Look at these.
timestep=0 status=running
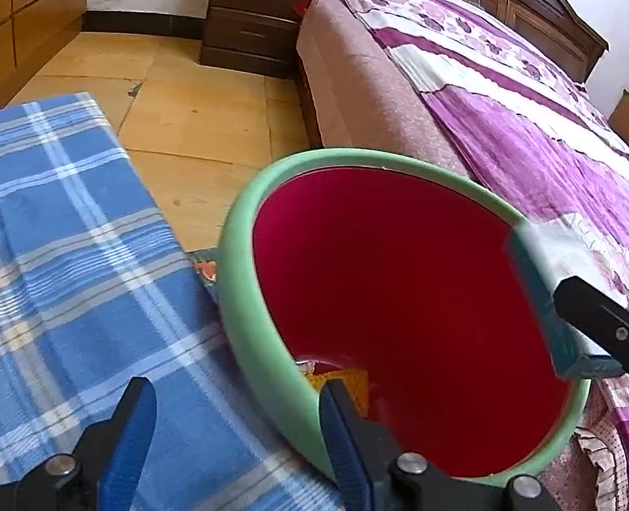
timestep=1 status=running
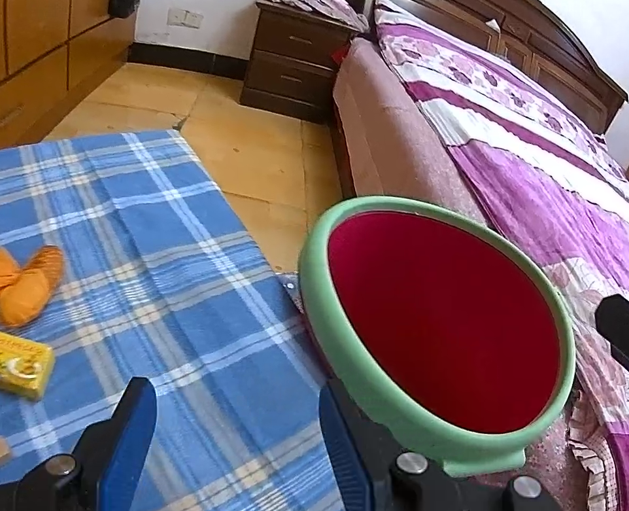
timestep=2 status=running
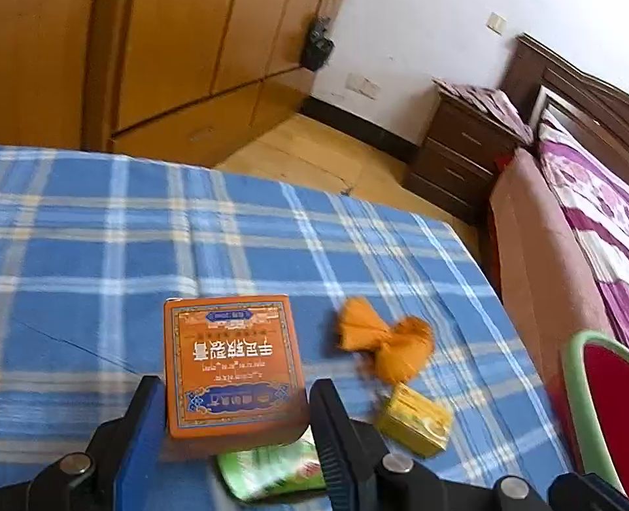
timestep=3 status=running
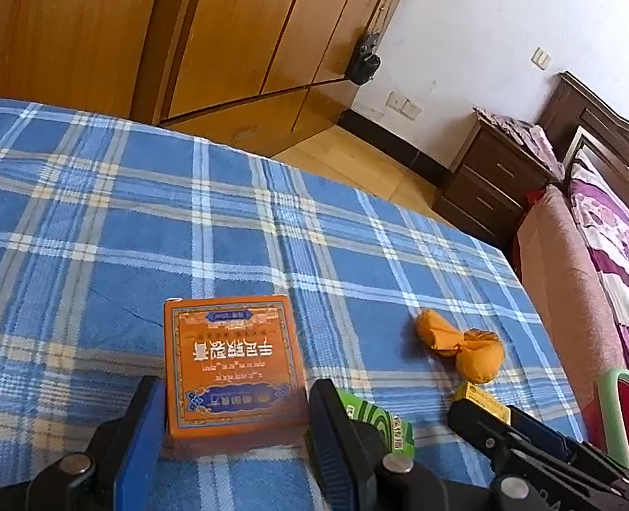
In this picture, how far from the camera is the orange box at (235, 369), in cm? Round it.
Its depth is about 12 cm.
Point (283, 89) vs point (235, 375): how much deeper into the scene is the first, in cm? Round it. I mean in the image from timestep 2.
It's 155 cm deeper.
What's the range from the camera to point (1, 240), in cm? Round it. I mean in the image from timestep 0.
Looks like 17 cm.
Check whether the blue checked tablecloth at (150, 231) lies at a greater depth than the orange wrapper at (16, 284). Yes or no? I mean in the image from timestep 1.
Yes
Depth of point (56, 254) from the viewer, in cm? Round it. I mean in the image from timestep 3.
About 18 cm.
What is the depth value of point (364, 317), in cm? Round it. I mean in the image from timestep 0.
Point (364, 317) sits about 40 cm away.
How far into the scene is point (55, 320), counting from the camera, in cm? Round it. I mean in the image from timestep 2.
Close to 18 cm.
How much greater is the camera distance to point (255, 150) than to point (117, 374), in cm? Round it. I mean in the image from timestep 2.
Roughly 149 cm farther from the camera.
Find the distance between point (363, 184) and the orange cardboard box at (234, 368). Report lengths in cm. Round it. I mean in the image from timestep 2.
approx 171 cm
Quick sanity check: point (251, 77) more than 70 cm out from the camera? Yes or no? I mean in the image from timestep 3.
Yes
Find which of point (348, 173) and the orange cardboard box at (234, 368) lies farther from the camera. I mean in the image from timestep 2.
That's point (348, 173).
